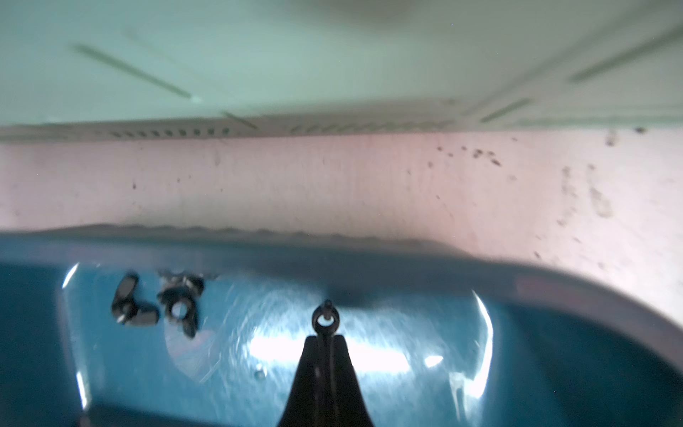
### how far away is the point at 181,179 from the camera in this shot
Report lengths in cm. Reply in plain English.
The camera is separated from the point at 181,179 by 11.6 centimetres.

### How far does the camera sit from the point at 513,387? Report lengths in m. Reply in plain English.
From the viewpoint of this photo, the point at 513,387 is 0.106 metres away.

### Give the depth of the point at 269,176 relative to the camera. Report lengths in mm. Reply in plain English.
Looking through the camera, the point at 269,176 is about 110 millimetres away.

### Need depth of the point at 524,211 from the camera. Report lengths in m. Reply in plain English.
The point at 524,211 is at a depth of 0.098 metres.

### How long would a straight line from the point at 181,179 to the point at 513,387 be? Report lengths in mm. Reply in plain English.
The vector from the point at 181,179 to the point at 513,387 has a length of 177 millimetres.

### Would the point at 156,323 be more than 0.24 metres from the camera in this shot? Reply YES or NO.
NO

